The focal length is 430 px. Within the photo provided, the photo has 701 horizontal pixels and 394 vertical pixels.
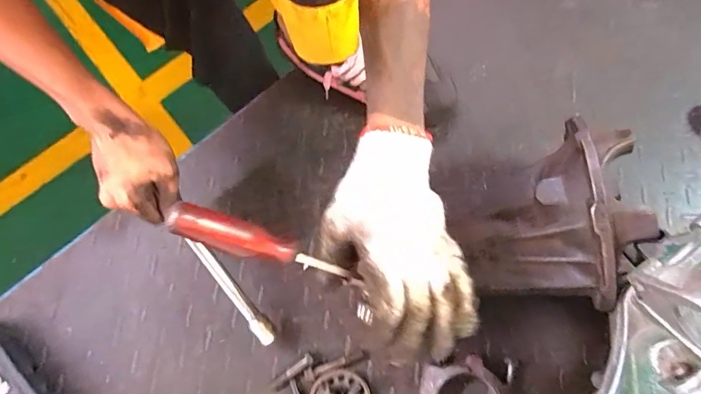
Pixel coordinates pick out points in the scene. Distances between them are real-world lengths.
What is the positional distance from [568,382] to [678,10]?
52.4 cm

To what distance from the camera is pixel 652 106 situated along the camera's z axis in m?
0.55

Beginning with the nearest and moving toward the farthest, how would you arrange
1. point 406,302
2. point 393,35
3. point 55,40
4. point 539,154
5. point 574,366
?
point 406,302 < point 393,35 < point 55,40 < point 574,366 < point 539,154

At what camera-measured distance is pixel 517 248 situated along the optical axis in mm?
416

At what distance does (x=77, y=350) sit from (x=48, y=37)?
35.4cm

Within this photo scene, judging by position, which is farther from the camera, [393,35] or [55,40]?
[55,40]

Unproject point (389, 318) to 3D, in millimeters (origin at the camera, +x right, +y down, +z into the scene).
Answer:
(30, 91, 322)

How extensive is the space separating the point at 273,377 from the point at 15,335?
0.31 metres

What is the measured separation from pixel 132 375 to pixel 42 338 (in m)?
0.12

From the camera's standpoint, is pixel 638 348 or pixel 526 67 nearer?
pixel 638 348

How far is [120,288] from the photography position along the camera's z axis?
55.6cm

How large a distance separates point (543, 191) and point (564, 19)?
330mm

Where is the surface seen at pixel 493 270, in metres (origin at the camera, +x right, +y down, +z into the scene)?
(0.147, 0.075, 0.432)

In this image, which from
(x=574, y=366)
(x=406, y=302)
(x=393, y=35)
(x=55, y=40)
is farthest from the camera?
(x=574, y=366)

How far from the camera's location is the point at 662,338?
1.095 ft

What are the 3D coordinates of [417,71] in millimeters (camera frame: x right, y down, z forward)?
(59, -110, 375)

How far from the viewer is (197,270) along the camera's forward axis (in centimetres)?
54.9

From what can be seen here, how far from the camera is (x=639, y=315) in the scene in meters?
0.35

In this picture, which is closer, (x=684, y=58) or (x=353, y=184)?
(x=353, y=184)

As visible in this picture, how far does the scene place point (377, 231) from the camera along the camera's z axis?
339 millimetres

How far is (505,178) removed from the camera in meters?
0.55

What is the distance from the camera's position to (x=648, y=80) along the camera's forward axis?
560mm

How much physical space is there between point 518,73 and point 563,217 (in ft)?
0.94
